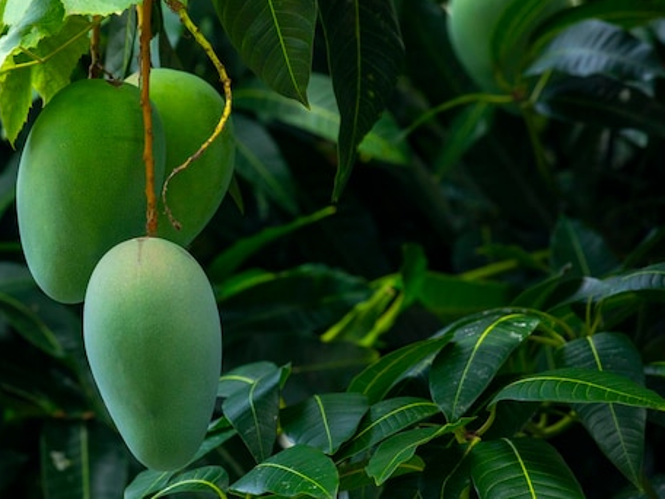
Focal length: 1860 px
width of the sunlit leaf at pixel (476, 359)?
around 3.6 cm

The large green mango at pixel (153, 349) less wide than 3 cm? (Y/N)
N

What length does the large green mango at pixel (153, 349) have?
around 11.6 cm

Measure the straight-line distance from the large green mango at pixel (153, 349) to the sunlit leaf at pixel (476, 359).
around 31.0 cm

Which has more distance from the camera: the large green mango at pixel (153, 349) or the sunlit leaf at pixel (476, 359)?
the sunlit leaf

